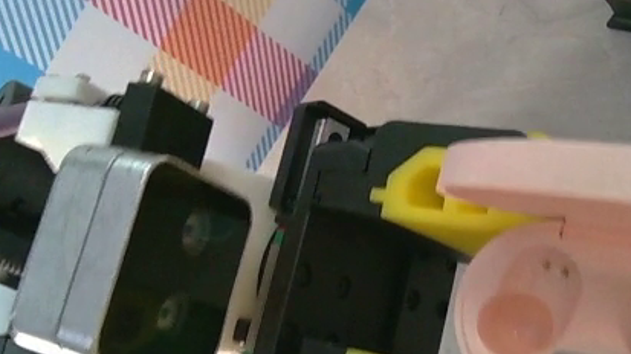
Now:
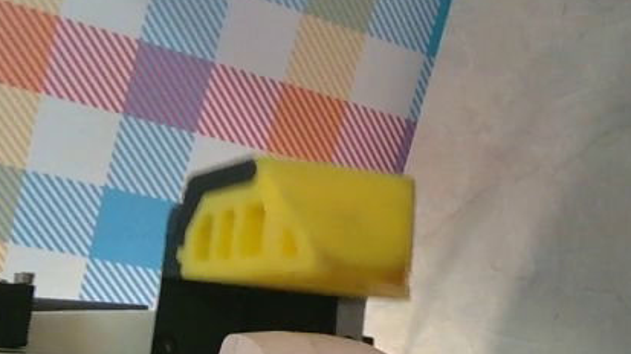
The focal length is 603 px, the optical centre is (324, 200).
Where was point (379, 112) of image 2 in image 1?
[284, 49]
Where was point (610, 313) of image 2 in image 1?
hidden
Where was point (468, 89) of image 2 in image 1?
[384, 54]
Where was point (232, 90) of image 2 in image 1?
out of view
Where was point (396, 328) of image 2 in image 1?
hidden
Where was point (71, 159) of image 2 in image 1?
out of view
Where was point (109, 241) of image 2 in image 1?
out of view
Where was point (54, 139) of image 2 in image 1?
out of view
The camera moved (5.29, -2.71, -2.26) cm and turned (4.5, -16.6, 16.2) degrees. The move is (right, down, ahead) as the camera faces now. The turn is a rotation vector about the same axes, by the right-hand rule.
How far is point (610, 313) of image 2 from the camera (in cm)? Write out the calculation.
Match in image 1: hidden, so can't triangulate
Depth ≈ 40.1 cm
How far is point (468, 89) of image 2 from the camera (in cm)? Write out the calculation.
Match in image 1: (384, 54)
Lens distortion: small
Corrected for the turn = (384, 54) rotated by (-4.5, 16.6, -16.2) degrees = (526, 59)
Disparity in x = 526 − 468 = 58 px
Pixels from centre = 526 − 324 = 202 px
Depth = (focal length × move right − pixels from centre × move ahead) ÷ disparity = (603 × 5.29 − 202 × (-2.26)) ÷ 58 = (3189.87 − (-456.52)) ÷ 58 = 3646.39 ÷ 58 = 62.9 cm
